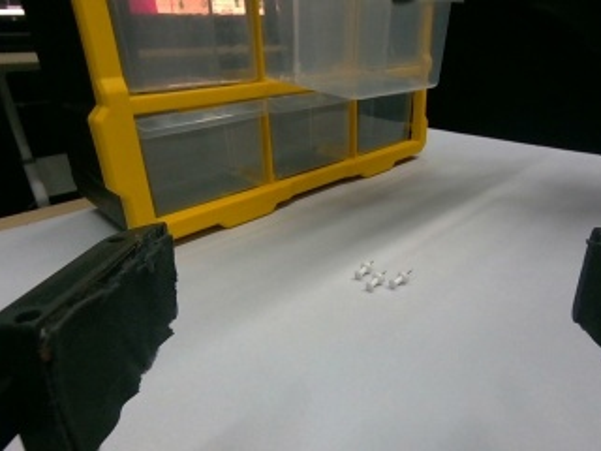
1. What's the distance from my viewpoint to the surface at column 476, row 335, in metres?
0.230 metres, roughly.
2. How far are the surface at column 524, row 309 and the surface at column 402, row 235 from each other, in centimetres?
Close to 12.1 centimetres.
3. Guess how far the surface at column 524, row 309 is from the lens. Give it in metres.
Somewhere near 0.248 metres.
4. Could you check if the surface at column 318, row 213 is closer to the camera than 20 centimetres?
no
